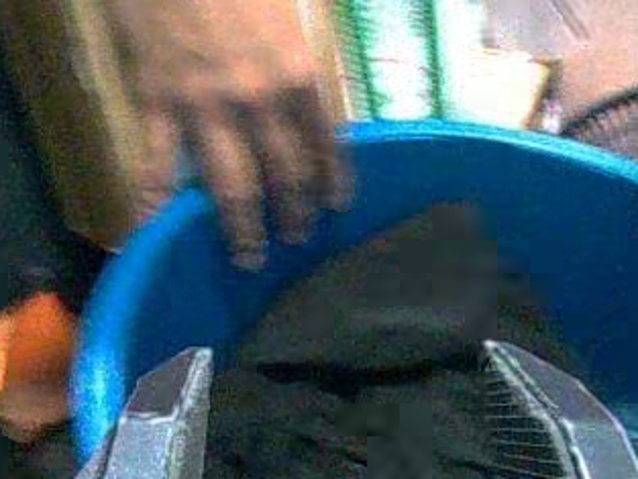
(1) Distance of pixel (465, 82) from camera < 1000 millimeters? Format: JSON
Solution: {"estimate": true}
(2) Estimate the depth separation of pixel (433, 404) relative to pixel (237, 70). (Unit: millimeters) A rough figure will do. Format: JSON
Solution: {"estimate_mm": 69}
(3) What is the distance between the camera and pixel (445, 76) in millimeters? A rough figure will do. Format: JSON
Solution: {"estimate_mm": 461}
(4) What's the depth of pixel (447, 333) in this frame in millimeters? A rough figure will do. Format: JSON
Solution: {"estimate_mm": 400}
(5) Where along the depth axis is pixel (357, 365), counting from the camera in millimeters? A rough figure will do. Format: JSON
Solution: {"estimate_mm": 395}
